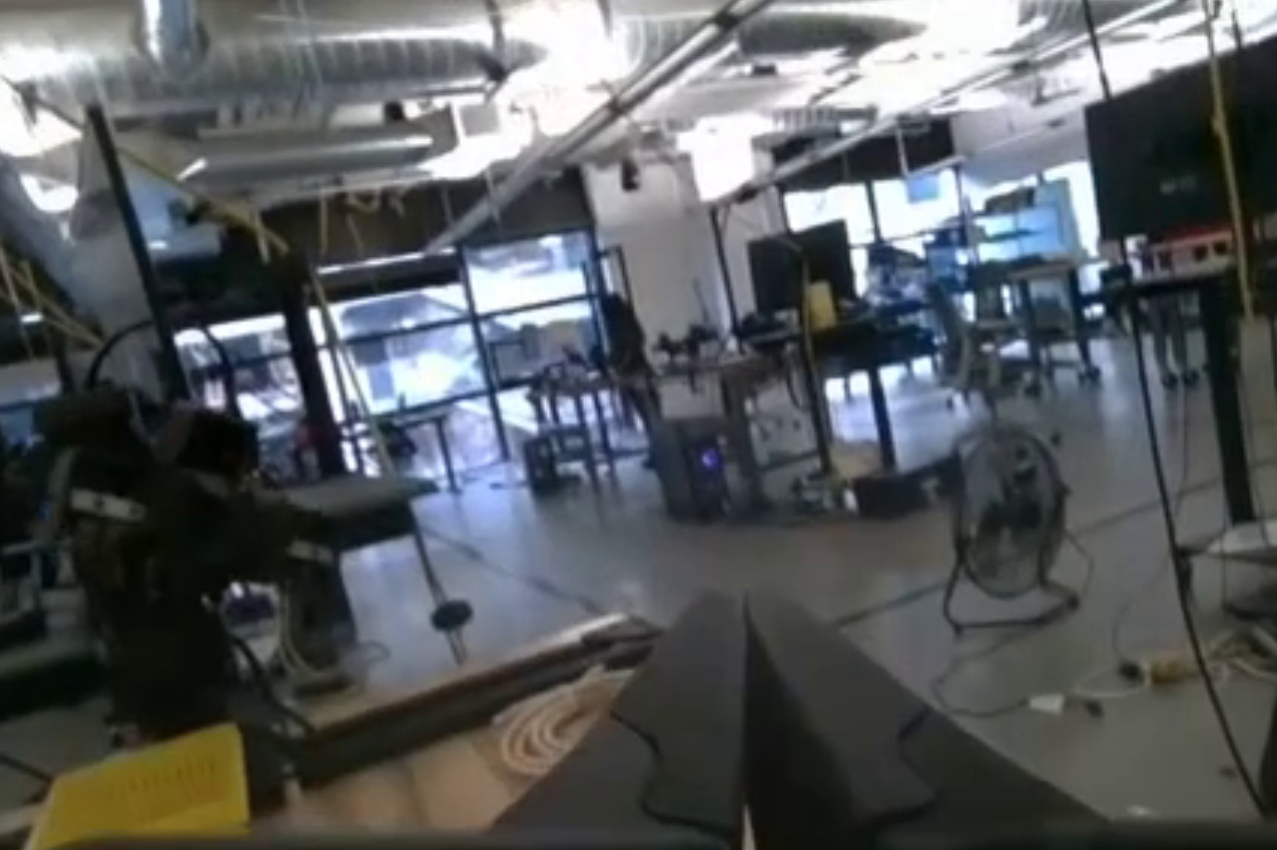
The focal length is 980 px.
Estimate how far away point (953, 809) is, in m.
0.061
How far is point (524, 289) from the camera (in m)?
5.357
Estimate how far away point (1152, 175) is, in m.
2.773
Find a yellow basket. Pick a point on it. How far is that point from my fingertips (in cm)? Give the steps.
Where the fingertips would meet: pixel (744, 630), depth ≈ 10.9 cm
Yellow basket: pixel (166, 788), depth ≈ 59.9 cm
Ahead = object depth - fingertip depth = 59.9 - 10.9 = 49.0 cm
Right of the fingertips ≈ -30.8 cm
Down from the fingertips ≈ 18.1 cm
Straight-line distance = sqrt(ahead^2 + right^2 + down^2) = sqrt(49.0^2 + (-30.8)^2 + 18.1^2) = 60.6 cm
